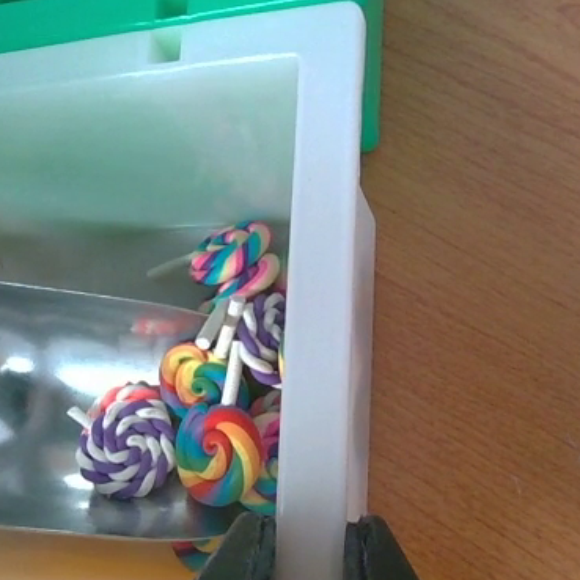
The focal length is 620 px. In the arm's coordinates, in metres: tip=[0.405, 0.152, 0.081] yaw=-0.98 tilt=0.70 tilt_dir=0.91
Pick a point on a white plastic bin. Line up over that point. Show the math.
White plastic bin: at (69, 167)
Spot straight below the gripper: (312, 550)
Error right in the image ≈ -0.068 m
Error up in the image ≈ 0.083 m
Image right, in the arm's axes = (cos(yaw), sin(yaw)) = (cos(-0.98), sin(-0.98)) = (0.557, -0.830)
Image up, in the arm's axes = (-sin(yaw), cos(yaw)) = (0.830, 0.557)
Move = error right * image right + error up * image up = -0.068 * (0.557, -0.830) + 0.083 * (0.830, 0.557) = (0.031, 0.103) m
Target = tip + move = (0.405, 0.152) + (0.031, 0.103) = (0.436, 0.255) m
Length of the move = sqrt(0.031^2 + 0.103^2) = 0.108 m
Lined up before the move (within 0.02 m)? 0.108 >= 0.02, so no
